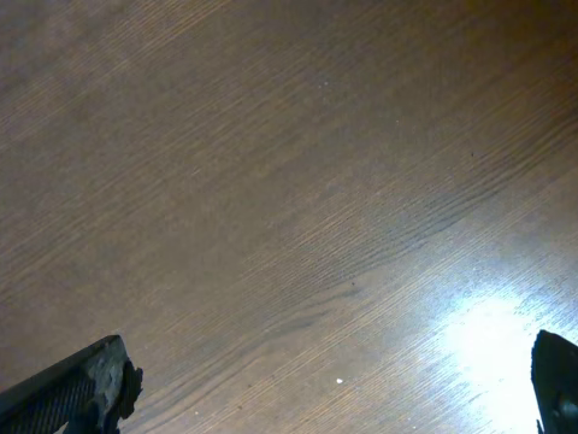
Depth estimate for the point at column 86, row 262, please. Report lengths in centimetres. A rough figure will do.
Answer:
35 centimetres
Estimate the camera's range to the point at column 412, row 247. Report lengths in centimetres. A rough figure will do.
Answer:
35 centimetres
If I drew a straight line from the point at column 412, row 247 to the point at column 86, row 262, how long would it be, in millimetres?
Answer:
287 millimetres
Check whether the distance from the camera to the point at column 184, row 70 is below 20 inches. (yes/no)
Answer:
yes
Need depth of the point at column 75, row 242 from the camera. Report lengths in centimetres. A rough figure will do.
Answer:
35 centimetres
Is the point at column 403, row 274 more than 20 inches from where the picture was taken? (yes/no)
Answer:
no
